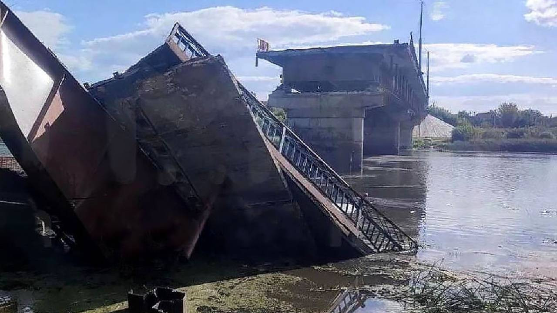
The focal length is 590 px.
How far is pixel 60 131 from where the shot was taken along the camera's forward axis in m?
7.68

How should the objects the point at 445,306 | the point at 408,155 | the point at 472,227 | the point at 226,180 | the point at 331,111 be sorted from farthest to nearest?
the point at 408,155, the point at 331,111, the point at 472,227, the point at 226,180, the point at 445,306

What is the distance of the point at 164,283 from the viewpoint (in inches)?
326

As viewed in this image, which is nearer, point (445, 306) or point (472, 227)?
point (445, 306)

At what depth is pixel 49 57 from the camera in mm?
7578

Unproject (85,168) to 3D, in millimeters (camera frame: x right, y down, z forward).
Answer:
(-2624, 157, 7980)

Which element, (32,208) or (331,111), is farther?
(331,111)

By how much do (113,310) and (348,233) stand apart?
4495 mm

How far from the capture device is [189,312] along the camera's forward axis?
708cm

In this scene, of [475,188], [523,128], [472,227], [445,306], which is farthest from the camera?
[523,128]

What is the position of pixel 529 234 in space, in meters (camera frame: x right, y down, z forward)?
(5.99, 1.87, 13.96)

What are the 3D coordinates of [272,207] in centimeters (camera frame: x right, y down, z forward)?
(-10, 85, 973)

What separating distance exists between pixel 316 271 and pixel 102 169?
12.1 ft

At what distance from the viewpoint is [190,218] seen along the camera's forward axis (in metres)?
9.27

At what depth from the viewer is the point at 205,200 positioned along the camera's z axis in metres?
9.20

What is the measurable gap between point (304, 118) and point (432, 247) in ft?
66.5

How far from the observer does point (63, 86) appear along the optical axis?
25.7 feet

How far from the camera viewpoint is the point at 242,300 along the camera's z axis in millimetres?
7711

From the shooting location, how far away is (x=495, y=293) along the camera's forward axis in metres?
8.01

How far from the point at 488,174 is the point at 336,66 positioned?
1031 centimetres

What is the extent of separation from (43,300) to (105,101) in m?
2.72

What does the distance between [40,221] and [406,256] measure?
6.72 m
